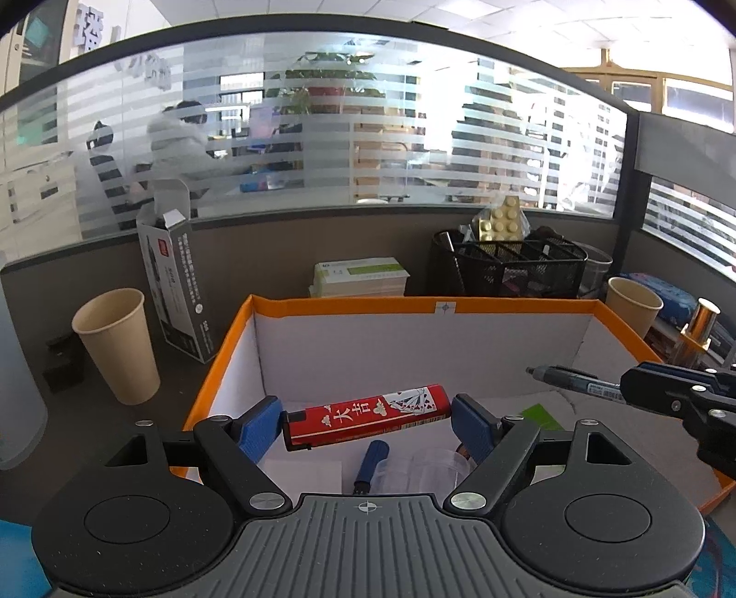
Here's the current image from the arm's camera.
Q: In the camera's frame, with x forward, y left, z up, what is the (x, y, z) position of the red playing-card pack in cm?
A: (13.9, 1.3, -4.4)
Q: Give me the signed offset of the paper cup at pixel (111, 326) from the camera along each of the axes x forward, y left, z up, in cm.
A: (21.7, 20.5, -0.7)
